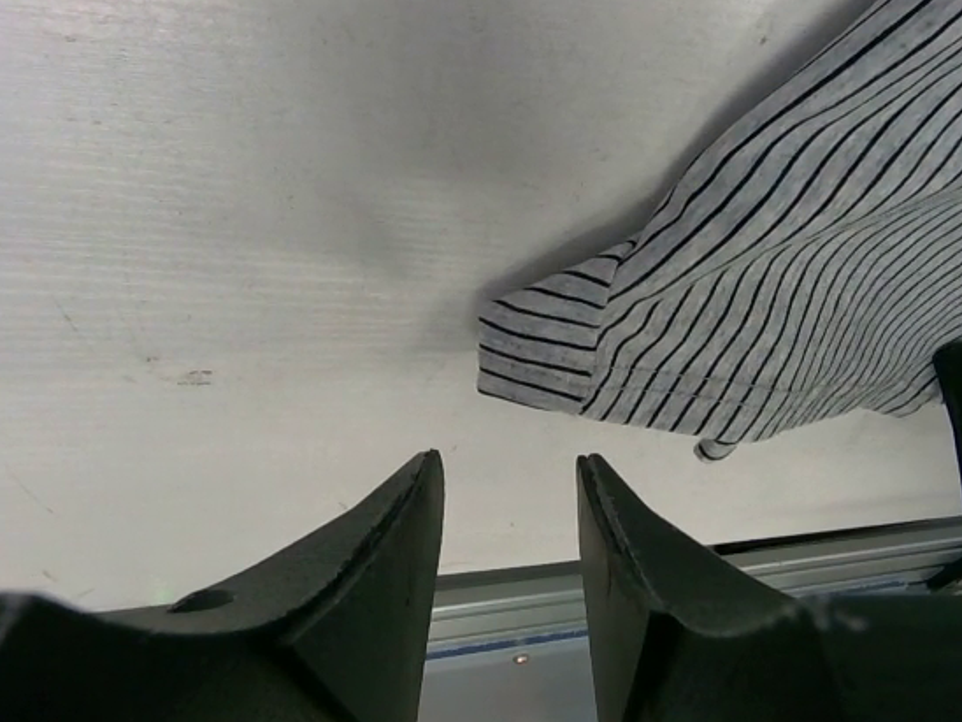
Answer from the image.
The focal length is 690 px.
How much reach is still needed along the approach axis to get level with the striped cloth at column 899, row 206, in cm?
7.4 cm

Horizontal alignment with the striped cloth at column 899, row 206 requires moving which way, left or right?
Right

